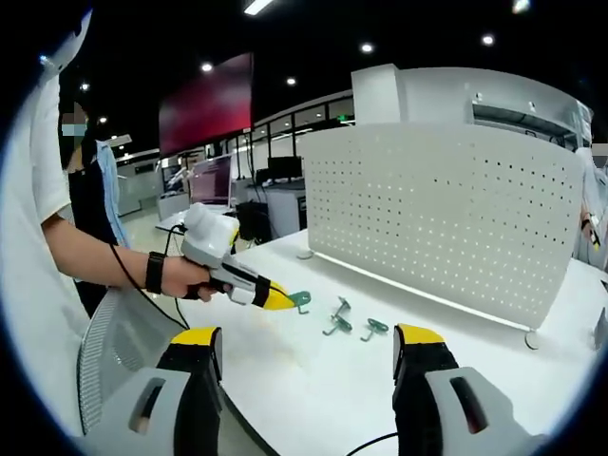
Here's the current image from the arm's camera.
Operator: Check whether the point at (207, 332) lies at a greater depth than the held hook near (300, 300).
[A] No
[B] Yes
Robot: A
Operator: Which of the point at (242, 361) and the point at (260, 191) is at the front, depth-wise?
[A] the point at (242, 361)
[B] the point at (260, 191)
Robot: A
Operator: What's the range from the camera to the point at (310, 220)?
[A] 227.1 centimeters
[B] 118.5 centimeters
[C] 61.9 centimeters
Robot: C
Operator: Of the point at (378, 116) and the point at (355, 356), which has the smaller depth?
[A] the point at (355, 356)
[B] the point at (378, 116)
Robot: A
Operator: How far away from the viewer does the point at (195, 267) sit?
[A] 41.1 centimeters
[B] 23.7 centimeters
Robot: B
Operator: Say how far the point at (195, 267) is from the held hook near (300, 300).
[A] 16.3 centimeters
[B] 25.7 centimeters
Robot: A
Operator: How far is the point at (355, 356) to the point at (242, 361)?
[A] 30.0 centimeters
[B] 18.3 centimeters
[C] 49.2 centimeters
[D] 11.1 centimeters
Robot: B
